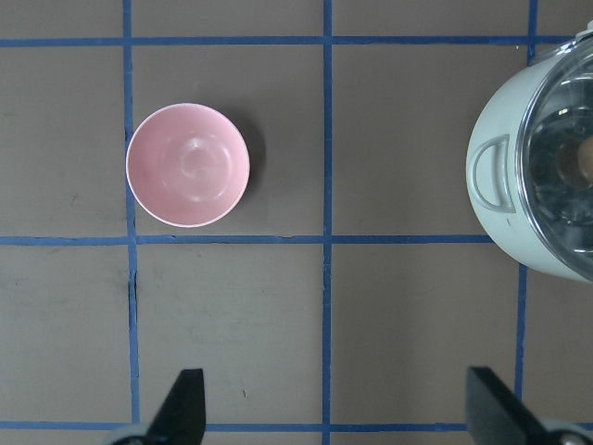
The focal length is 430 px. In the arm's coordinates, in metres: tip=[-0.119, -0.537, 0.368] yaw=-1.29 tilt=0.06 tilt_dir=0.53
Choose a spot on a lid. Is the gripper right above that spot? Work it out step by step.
Lid: at (554, 158)
Going straight down, the gripper lands at: (313, 256)
Gap right in the image ≈ 0.268 m
Gap up in the image ≈ 0.114 m
Image right, in the arm's axes = (cos(yaw), sin(yaw)) = (cos(-1.29), sin(-1.29)) = (0.277, -0.961)
Image up, in the arm's axes = (-sin(yaw), cos(yaw)) = (0.961, 0.277)
Move = gap right × image right + gap up × image up = 0.268 × (0.277, -0.961) + 0.114 × (0.961, 0.277) = (0.184, -0.226) m
Target = tip + move = (-0.119, -0.537) + (0.184, -0.226) = (0.065, -0.763) m
Length of the move = √(0.184² + (-0.226)²) = 0.291 m
Lined up (within 0.02 m)? 0.291 ≥ 0.02, so no
